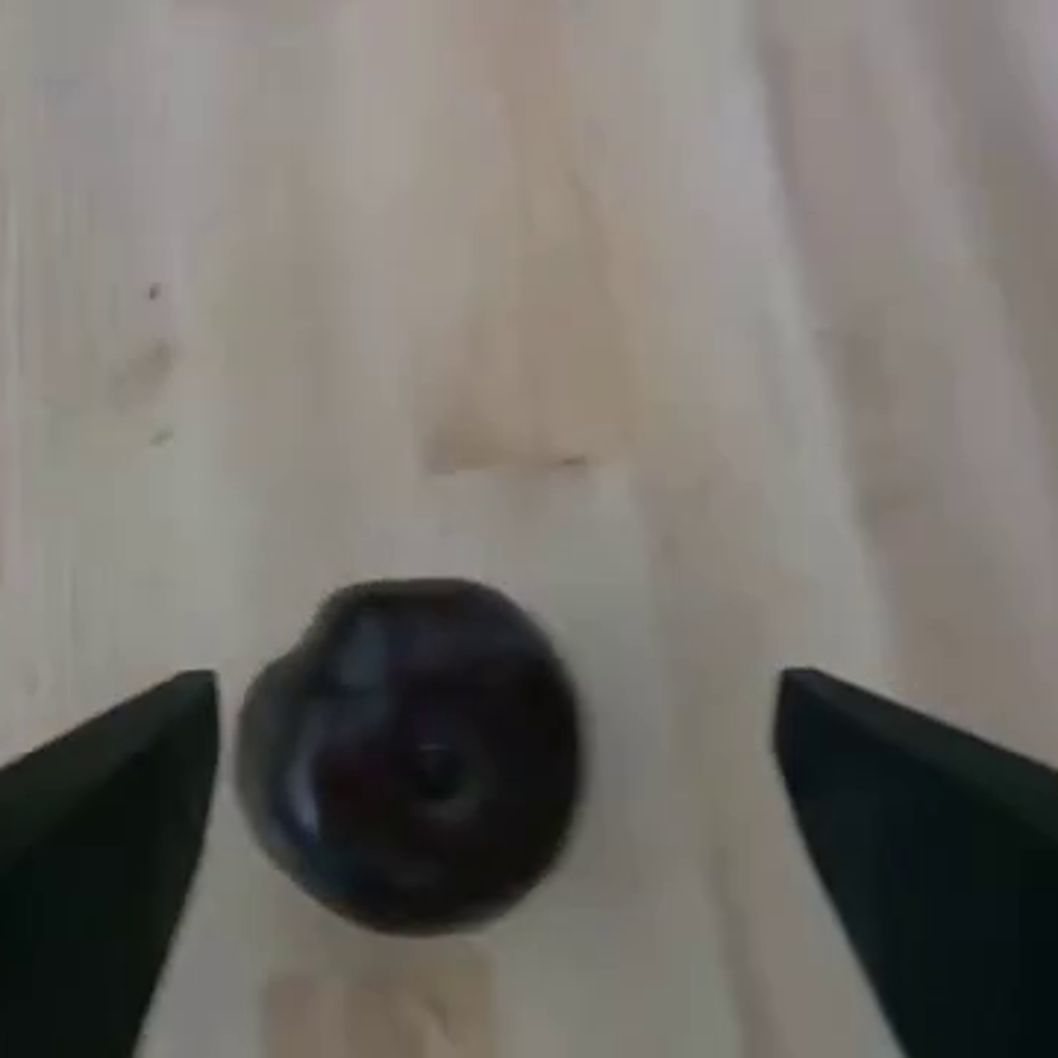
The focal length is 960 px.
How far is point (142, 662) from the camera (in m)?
0.188
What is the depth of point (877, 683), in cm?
19.3
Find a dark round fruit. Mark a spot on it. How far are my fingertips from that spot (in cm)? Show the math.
Where the fingertips would meet: at (504, 704), depth: about 11.0 cm
Dark round fruit: at (412, 765), depth: about 13.6 cm
Ahead = object depth - fingertip depth = 13.6 - 11.0 = 2.6 cm
Right of the fingertips: about -1.1 cm
Down from the fingertips: about 1.4 cm
Distance = sqrt(ahead^2 + right^2 + down^2) = sqrt(2.6^2 + (-1.1)^2 + 1.4^2) = 3.2 cm
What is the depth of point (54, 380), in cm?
20.1
